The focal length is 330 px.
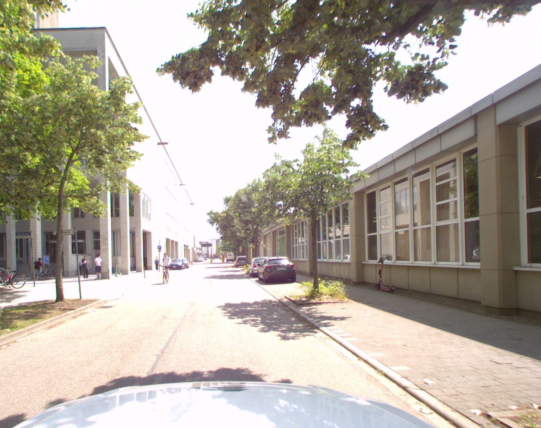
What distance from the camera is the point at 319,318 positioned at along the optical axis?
7980 mm

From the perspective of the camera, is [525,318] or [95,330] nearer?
[95,330]

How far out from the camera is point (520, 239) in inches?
327

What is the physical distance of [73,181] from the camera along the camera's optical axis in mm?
13337

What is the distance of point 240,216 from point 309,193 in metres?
17.6

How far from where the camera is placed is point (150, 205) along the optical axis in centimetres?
3992

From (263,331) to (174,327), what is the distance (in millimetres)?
1931

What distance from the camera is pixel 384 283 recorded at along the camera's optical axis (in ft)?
45.3

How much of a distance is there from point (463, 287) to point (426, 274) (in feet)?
5.27

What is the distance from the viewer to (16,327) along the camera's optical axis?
616cm

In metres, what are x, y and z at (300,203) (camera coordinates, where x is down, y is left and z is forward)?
(-0.35, -0.97, 12.67)

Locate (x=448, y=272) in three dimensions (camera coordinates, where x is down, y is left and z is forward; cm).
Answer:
(170, -491, 1027)

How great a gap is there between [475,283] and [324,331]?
188 inches

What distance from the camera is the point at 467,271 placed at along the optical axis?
31.5 feet

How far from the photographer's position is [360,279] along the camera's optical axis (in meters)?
15.6

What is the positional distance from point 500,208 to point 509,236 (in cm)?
1571

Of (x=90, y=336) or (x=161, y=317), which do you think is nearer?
(x=90, y=336)

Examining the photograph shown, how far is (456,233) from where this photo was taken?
1056 cm

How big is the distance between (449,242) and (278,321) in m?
6.00

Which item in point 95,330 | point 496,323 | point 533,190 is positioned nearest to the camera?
point 95,330

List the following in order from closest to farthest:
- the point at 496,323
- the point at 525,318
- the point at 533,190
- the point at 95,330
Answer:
1. the point at 95,330
2. the point at 496,323
3. the point at 525,318
4. the point at 533,190

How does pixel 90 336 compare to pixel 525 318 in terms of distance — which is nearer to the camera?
pixel 90 336

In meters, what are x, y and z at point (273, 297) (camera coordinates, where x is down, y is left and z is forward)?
(3.13, -0.06, 12.42)
